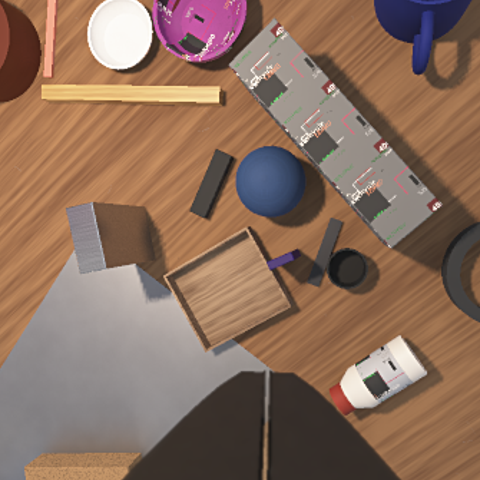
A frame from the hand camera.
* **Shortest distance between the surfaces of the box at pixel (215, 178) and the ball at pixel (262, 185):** 23 mm
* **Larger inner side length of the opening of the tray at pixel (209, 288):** 99 mm
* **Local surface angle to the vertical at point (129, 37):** 90 deg
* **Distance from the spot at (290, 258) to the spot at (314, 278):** 62 mm
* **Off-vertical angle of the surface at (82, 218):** 90 deg
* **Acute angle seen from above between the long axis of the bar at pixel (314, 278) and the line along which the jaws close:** 72 deg
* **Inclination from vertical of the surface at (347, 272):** 89 deg
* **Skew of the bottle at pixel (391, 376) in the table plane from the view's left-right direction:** 37 deg
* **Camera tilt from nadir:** 14 deg
